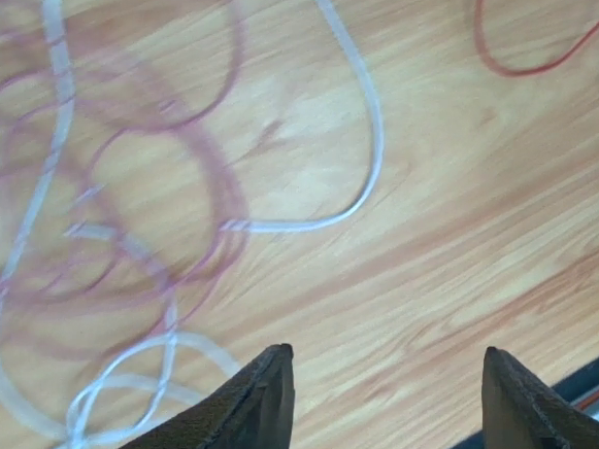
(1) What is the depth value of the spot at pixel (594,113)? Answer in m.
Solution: Approximately 0.343 m.
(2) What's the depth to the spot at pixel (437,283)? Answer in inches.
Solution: That's 13.3 in.
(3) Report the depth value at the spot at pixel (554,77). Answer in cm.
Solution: Roughly 33.1 cm from the viewpoint.
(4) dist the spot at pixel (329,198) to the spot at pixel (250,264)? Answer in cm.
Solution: I'd say 4.7 cm.
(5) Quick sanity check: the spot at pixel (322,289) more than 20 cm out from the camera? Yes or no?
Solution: Yes.
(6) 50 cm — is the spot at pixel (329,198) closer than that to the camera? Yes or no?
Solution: Yes.
